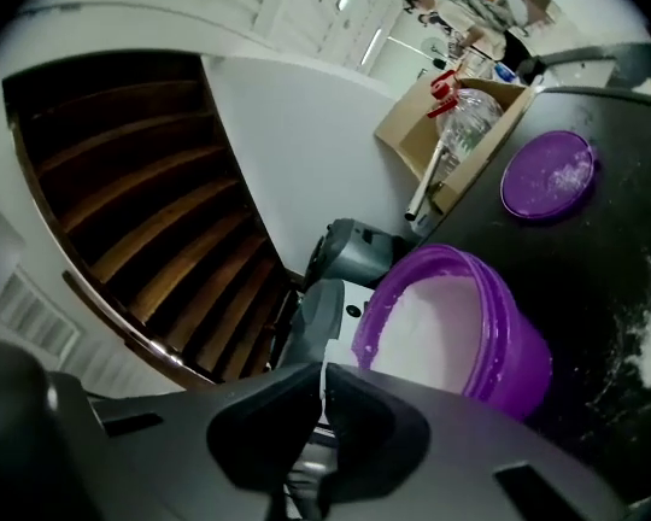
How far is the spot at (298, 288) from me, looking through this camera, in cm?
206
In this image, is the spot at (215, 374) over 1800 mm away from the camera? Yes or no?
no
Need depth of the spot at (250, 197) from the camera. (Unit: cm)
144
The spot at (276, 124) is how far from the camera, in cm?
111
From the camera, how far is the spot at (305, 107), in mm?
1027
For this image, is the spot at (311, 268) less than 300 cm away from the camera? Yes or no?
yes
